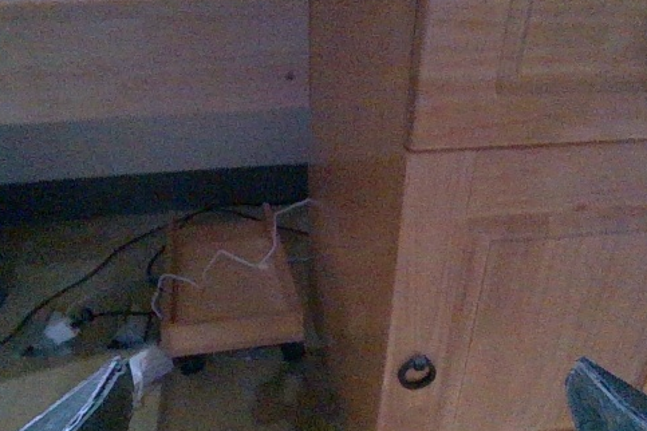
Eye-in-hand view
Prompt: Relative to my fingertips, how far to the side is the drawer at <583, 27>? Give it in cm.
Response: right by 20.4 centimeters

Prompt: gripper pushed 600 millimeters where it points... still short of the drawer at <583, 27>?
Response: no

